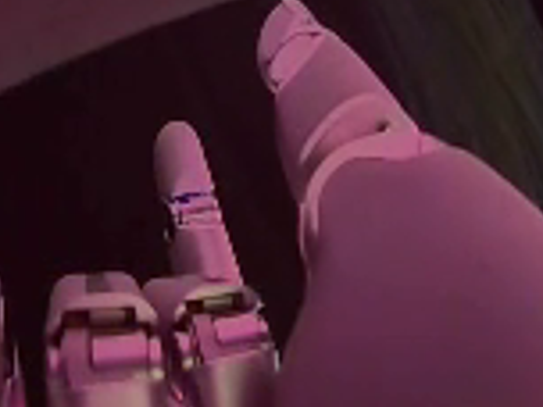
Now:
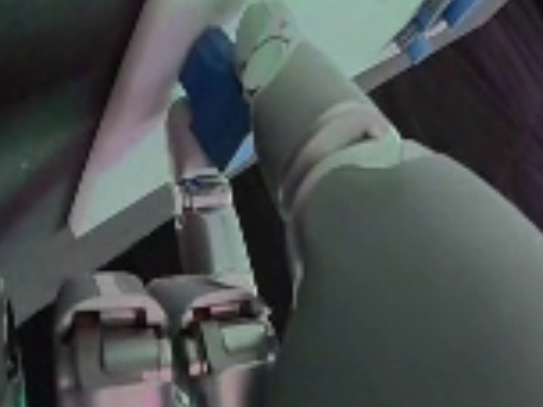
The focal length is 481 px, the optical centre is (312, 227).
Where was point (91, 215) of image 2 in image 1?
out of view
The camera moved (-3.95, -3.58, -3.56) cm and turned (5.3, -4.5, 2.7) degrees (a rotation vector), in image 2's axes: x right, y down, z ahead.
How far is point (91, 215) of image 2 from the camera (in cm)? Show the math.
Match in image 1: out of view, so can't triangulate
Depth by eye ≈ 16.8 cm
